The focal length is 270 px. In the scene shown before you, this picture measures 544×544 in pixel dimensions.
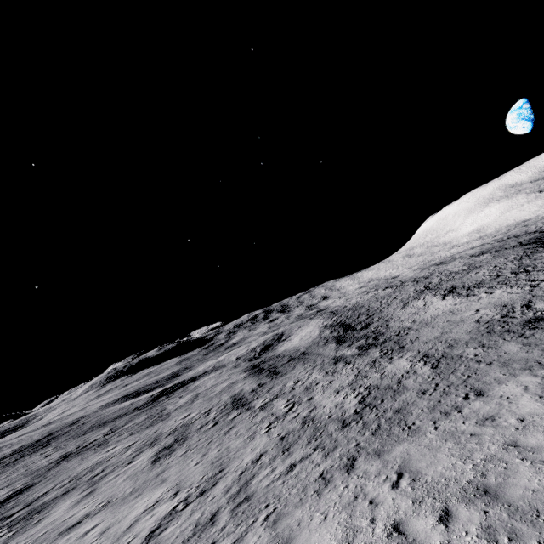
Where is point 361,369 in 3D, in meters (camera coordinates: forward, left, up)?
(23.36, -7.70, -8.36)

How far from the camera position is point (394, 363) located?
21.7 m

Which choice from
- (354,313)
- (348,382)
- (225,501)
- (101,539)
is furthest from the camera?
(354,313)

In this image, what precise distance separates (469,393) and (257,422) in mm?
13554

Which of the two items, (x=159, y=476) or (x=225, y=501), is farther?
(x=159, y=476)

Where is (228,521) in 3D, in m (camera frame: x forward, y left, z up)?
(9.23, 1.48, -8.46)

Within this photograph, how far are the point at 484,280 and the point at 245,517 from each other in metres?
49.5

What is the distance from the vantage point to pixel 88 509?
16.0m

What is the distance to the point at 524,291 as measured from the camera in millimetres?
30250

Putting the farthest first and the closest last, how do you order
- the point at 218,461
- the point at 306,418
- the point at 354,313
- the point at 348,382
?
the point at 354,313, the point at 348,382, the point at 306,418, the point at 218,461

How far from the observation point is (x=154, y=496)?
14156 millimetres

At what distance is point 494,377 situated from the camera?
42.8ft

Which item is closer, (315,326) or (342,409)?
(342,409)

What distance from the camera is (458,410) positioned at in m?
10.9

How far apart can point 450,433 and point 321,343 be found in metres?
35.3

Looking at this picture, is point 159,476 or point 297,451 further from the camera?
point 159,476

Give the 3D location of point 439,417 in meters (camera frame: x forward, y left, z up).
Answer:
(10.91, -6.73, -5.85)

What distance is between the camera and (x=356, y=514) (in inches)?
275

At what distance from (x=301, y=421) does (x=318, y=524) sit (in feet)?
32.4

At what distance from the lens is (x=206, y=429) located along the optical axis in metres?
22.8

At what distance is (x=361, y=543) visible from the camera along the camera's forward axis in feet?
19.6

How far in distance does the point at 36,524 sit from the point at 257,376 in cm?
2368

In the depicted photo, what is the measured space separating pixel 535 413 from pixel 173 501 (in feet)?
48.7
